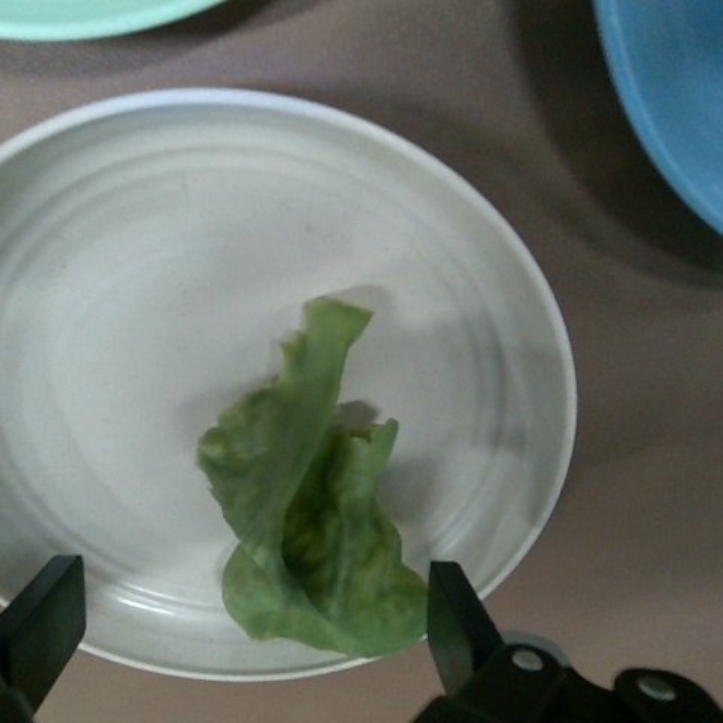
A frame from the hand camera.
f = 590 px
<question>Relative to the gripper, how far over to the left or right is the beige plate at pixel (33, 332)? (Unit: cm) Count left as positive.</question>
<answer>+6.6</answer>
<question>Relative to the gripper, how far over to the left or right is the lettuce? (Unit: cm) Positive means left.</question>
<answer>-1.6</answer>
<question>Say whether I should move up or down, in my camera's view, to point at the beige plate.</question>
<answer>up</answer>
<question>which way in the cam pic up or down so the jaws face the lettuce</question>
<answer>up</answer>
